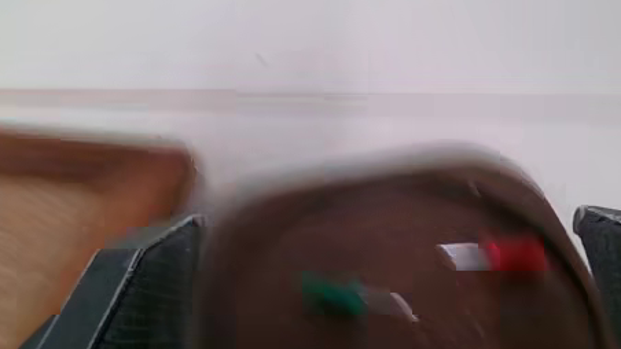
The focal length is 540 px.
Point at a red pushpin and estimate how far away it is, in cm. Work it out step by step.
Location: (524, 253)
Endpoints: (444, 254), (546, 254)
Apparent span = 546 − 444 = 102 px
Actual span ≈ 2.7 cm
Depth = focal length × actual span ÷ apparent span = 540 × 2.7 ÷ 102 = 14.3 cm
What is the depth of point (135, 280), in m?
0.071
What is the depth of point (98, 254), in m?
0.076
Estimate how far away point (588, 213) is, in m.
0.100
